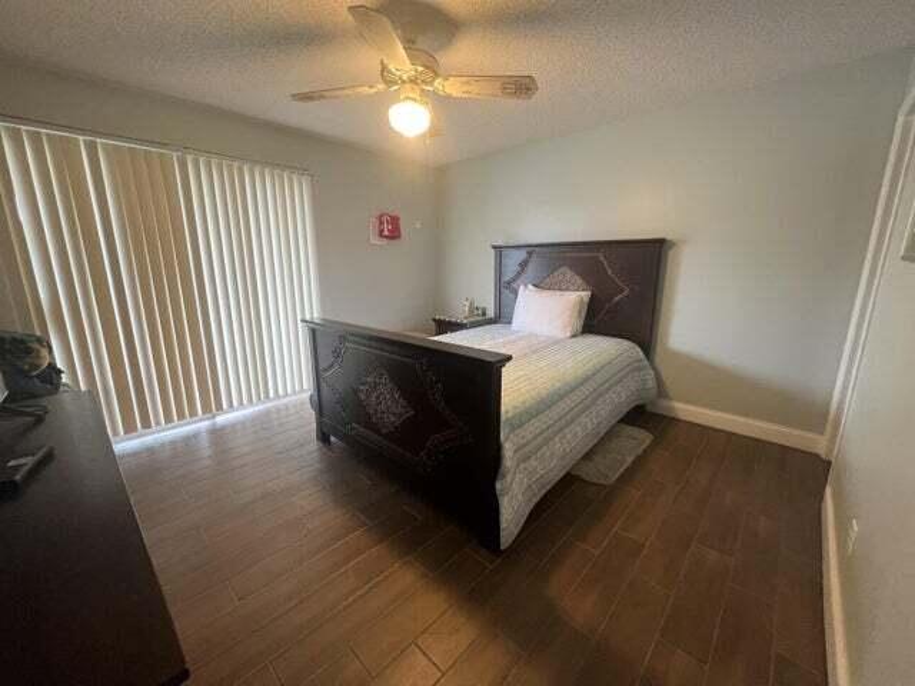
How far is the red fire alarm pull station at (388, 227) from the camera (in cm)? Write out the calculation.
Endpoints: (369, 227), (402, 228)
Actual span ≈ 32.3 cm
Span in pixels = √((402 − 369)² + (228 − 227)²) = 33 px
Focal length ≈ 370 px
Distance from the camera = focal length × actual span ÷ span in pixels = 370 × 32.3 ÷ 33 = 362.2 cm
